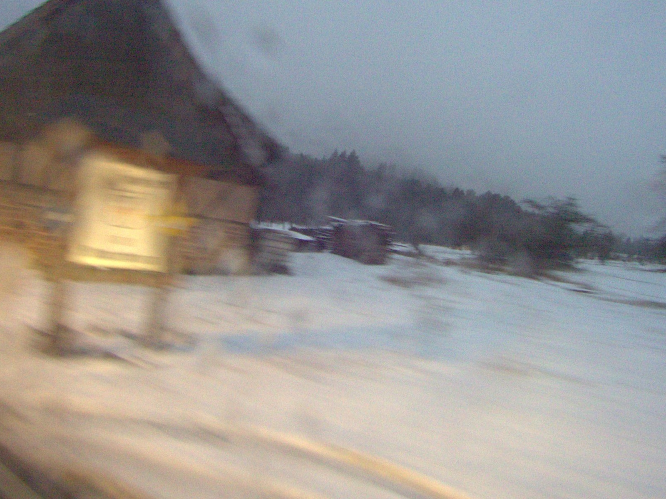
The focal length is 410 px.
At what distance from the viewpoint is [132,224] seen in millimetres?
5069

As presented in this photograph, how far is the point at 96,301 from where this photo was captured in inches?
284

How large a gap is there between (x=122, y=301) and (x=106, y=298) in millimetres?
561

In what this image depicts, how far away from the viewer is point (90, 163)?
4.67 metres

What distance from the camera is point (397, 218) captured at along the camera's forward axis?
62.3 ft

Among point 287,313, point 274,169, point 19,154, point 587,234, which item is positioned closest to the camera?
point 287,313

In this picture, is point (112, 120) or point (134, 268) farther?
point (134, 268)

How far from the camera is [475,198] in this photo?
1041 inches

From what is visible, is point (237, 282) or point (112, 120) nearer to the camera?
point (112, 120)

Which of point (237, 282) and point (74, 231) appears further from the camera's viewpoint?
point (237, 282)

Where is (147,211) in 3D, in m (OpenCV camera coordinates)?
(-2.33, -0.46, 5.12)

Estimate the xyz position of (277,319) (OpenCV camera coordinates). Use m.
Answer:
(-0.92, 1.11, 6.65)

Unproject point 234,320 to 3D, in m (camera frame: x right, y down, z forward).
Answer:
(-1.59, 1.12, 6.61)

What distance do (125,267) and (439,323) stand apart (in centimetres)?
448

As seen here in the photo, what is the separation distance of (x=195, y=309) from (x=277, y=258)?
6.12 metres

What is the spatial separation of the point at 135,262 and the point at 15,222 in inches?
316

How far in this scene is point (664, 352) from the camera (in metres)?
5.53

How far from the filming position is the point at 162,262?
5.25 metres

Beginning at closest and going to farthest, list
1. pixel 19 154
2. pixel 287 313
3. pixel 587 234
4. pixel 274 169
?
pixel 287 313 < pixel 19 154 < pixel 274 169 < pixel 587 234

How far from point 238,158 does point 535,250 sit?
33.3 metres

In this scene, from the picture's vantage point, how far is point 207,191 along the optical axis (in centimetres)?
1199

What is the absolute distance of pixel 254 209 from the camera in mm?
12528

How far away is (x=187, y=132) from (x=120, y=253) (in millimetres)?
1662
